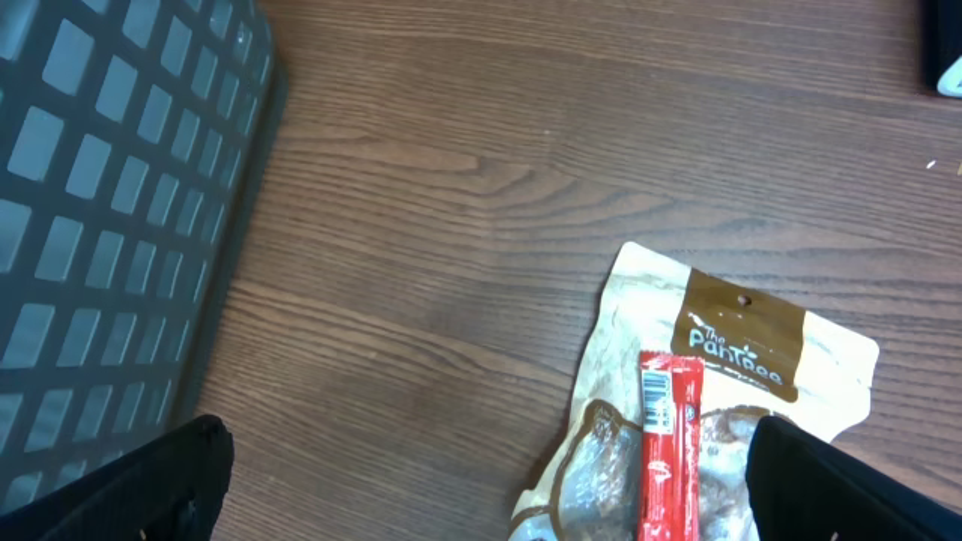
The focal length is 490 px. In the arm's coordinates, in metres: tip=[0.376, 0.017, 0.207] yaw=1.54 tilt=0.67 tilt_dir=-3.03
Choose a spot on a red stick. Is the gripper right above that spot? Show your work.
Red stick: pixel (672, 374)
Going straight down, the gripper lands at: (522, 397)
Offset right in the picture ≈ 0.082 m
Offset up in the picture ≈ 0.014 m
Picture right, in the arm's axes = (cos(yaw), sin(yaw)) = (cos(1.54), sin(1.54)) = (0.031, 1.000)
Picture up, in the arm's axes = (-sin(yaw), cos(yaw)) = (-1.000, 0.031)
Move = offset right * picture right + offset up * picture up = 0.082 * (0.031, 1.000) + 0.014 * (-1.000, 0.031) = (-0.011, 0.082) m
New position = tip + move = (0.376, 0.017) + (-0.011, 0.082) = (0.365, 0.099) m
Length of the move = sqrt((-0.011)^2 + 0.082^2) = 0.083 m
Lined up (within 0.02 m)? 0.083 >= 0.02, so no
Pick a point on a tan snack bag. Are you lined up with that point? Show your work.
Tan snack bag: pixel (789, 365)
Going straight down, the gripper lands at: (522, 397)
Offset right in the picture ≈ 0.149 m
Offset up in the picture ≈ 0.019 m
Picture right, in the arm's axes = (cos(yaw), sin(yaw)) = (cos(1.54), sin(1.54)) = (0.031, 1.000)
Picture up, in the arm's axes = (-sin(yaw), cos(yaw)) = (-1.000, 0.031)
Move = offset right * picture right + offset up * picture up = 0.149 * (0.031, 1.000) + 0.019 * (-1.000, 0.031) = (-0.014, 0.150) m
New position = tip + move = (0.376, 0.017) + (-0.014, 0.150) = (0.362, 0.167) m
Length of the move = sqrt((-0.014)^2 + 0.150^2) = 0.151 m
Lined up (within 0.02 m)? 0.151 >= 0.02, so no
